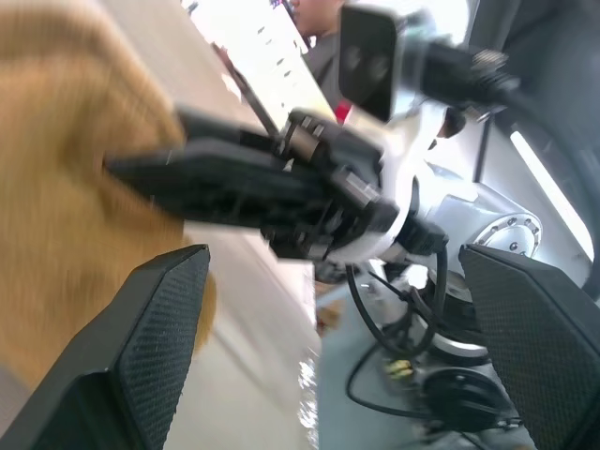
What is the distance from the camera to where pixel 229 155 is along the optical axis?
11.6 cm

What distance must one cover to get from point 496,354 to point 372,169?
8.7cm

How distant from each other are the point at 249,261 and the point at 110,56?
0.19m

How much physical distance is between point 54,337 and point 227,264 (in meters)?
0.15

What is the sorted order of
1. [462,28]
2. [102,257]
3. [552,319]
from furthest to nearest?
[462,28]
[102,257]
[552,319]

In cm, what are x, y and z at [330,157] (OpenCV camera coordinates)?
(1.2, -2.6, 13.8)

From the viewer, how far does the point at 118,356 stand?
2.26 inches

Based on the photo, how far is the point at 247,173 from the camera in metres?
0.12

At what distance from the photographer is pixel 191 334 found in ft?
0.28

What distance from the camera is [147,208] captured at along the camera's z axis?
11.8 cm

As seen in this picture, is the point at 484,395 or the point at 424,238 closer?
the point at 424,238

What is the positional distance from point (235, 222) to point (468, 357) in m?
0.23

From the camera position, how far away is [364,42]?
0.453 feet

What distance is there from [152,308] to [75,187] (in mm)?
56

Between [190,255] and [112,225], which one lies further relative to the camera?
[112,225]

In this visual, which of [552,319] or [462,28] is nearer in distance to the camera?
[552,319]

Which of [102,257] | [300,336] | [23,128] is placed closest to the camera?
[23,128]

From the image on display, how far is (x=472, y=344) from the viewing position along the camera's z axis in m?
0.26

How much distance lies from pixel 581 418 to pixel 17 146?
0.412 feet

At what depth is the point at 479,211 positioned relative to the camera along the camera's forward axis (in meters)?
0.20

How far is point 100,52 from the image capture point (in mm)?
97

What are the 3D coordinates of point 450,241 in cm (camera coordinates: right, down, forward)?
(8.3, 0.8, 20.2)

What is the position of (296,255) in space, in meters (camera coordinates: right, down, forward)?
(-0.001, 0.012, 0.153)
